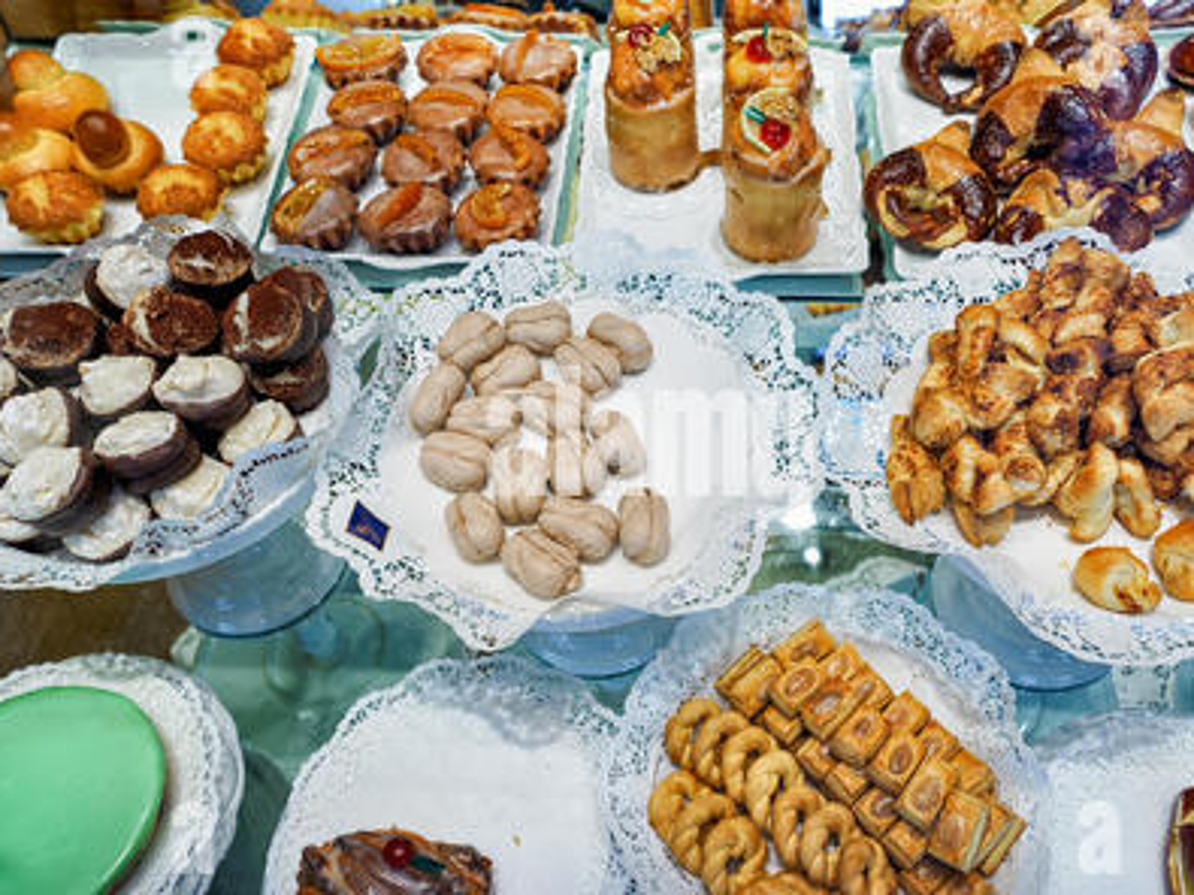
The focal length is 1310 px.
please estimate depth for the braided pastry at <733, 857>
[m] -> The camera is 0.702 m from the braided pastry at <733, 857>.
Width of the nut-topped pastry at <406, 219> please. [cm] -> The nut-topped pastry at <406, 219>: about 5.1 cm.
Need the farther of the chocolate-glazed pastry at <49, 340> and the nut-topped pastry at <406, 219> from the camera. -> That's the nut-topped pastry.
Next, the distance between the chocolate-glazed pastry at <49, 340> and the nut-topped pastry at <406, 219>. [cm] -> About 28.2 cm.
